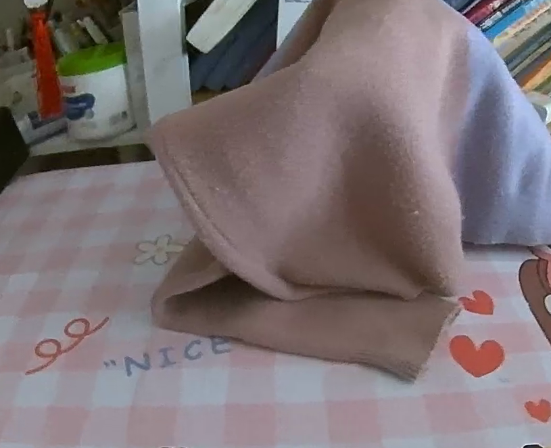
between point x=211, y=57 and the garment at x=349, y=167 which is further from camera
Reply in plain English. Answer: The more distant is point x=211, y=57.
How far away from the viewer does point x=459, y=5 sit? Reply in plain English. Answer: 18.9 inches from the camera.
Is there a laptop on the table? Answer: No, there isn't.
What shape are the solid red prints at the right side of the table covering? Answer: Hearts
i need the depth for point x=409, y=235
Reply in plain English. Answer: Approximately 10.7 inches.
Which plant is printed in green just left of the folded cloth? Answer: The flower printed there is pale cream with a dark outline, not green.
